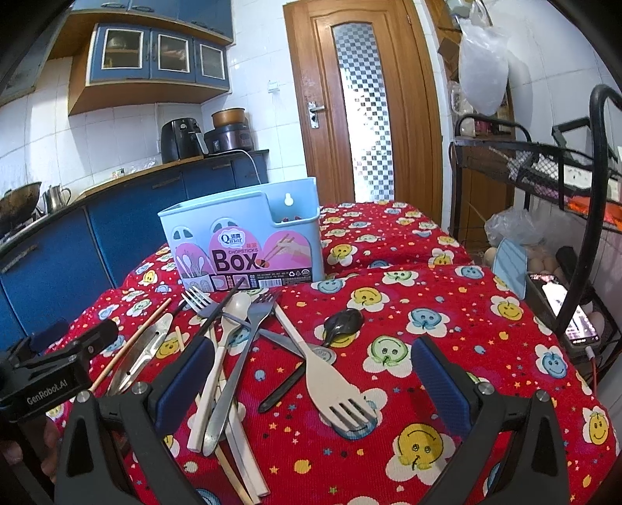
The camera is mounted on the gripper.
Along the camera's viewing axis, the white fork seen at x=331, y=385 is 13 centimeters out.
Along the camera's viewing axis, the blue box seen at x=241, y=241 is 24 centimeters out.
A straight line from the spot at pixel x=382, y=301 to the blue box seen at x=241, y=241 would be 15 centimeters long.
Relative to the camera, the spot at pixel x=395, y=440 sits at a depth of 10 centimeters.
Given the spot at pixel x=361, y=379 and the spot at pixel x=382, y=301, the farther one from the lens is the spot at pixel x=382, y=301.
Between the white fork seen at x=331, y=385 and the spot at pixel x=229, y=192, the distance is 25 centimeters.
The spot at pixel x=426, y=305 appears at a camera distance of 20 centimeters.
From where the picture was taken, the spot at pixel x=353, y=359 is about 16 centimeters away.
